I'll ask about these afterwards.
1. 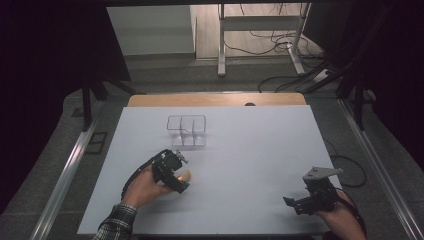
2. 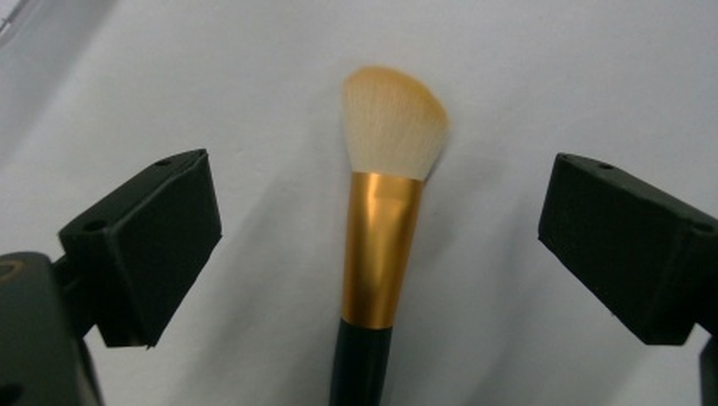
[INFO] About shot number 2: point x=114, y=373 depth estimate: 5 in.
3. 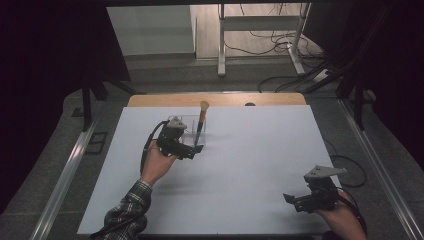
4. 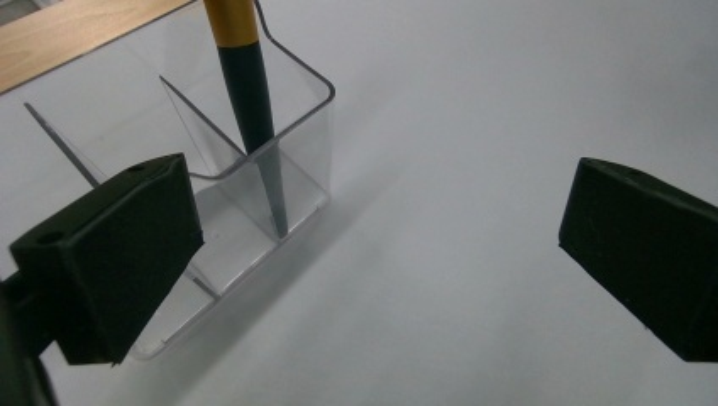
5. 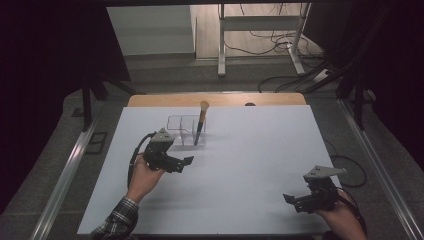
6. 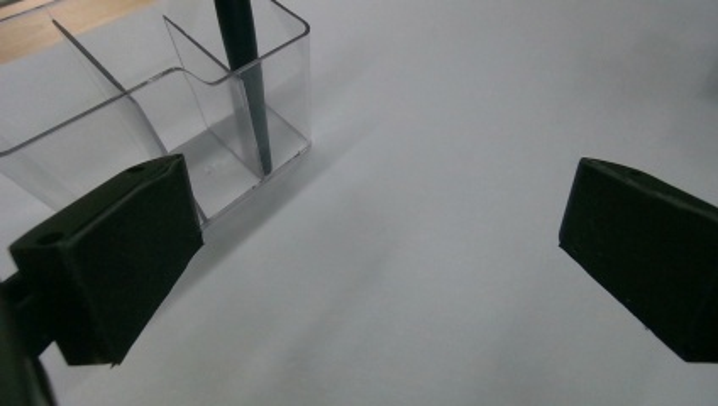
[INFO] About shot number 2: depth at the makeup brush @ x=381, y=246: 5 in.
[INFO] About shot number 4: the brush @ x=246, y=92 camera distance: 6 in.
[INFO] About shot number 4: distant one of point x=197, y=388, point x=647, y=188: Point x=197, y=388.
